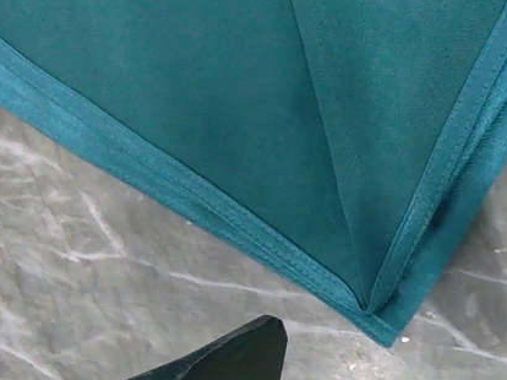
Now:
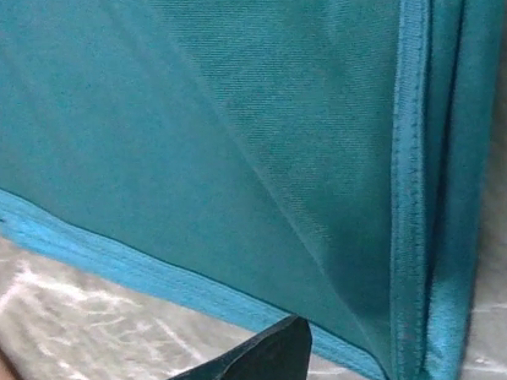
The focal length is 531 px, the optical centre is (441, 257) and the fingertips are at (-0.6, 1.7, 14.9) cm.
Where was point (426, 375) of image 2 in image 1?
[388, 312]
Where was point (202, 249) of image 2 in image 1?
[209, 143]
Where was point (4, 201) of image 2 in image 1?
out of view
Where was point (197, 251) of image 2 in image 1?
[202, 144]
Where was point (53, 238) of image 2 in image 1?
out of view
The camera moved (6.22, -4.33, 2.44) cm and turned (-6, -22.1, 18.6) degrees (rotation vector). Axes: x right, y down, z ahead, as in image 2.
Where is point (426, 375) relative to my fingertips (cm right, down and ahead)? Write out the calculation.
Match in image 1: (388, 312)
Lens distortion: small
Corrected for the turn = (388, 312) rotated by (6, 22.1, -18.6) degrees = (606, 238)
Parallax in x = 606 - 426 = 180 px
Pixels from centre = 606 - 441 = 165 px
Depth = (focal length × move right - pixels from centre × move ahead) / parallax = (531 × 6.22 - 165 × 2.44) / 180 = (3302.82 - 402.6) / 180 = 2900.22 / 180 = 16.1 cm
Right of the camera = (x - centre x) × depth / focal length = (426 - 441) × 16.1 / 531 = -0.5 cm
Down from the camera = (y - centre y) × depth / focal length = (375 - 257) × 16.1 / 531 = 3.6 cm
Offset = (right, down, depth) - fingertips = (-0.5, 3.6, 16.1) - (-0.6, 1.7, 14.9) = (0.1, 1.9, 1.2) cm
Would closing now pinch that exact spot? no
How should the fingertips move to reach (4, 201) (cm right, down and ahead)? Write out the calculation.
Match in image 1: out of view, so can't triangulate
Depth ≈ 23.0 cm
Right of the camera ≈ -19.3 cm
Down from the camera ≈ -2.4 cm
Offset = (right, down, depth) - fingertips = (-19.3, -2.4, 23.0) - (-0.6, 1.7, 14.9) = (-18.7, -4.1, 8.1) cm
Would closing now pinch that exact spot? no
